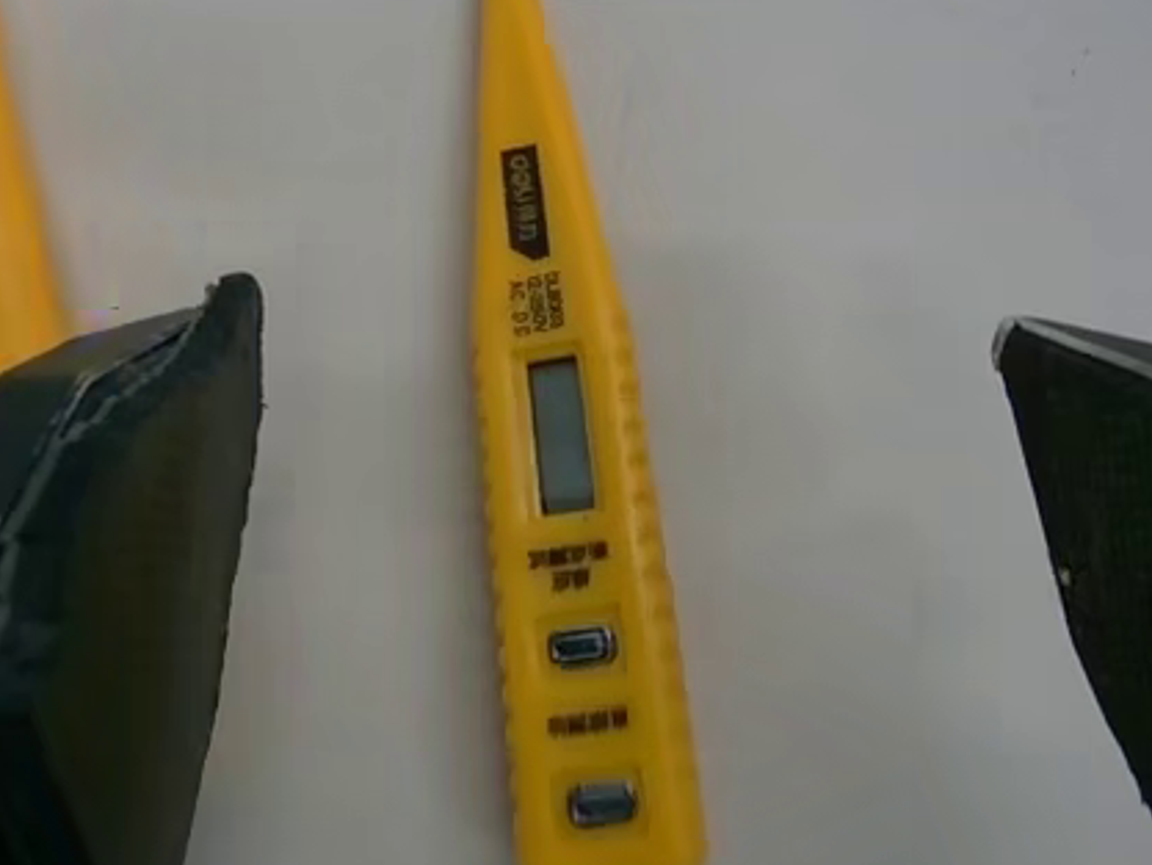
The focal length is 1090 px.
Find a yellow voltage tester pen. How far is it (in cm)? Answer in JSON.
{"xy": [606, 797], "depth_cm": 10.8}
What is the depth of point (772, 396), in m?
0.127
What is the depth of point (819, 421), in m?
0.126
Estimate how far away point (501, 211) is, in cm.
13.1
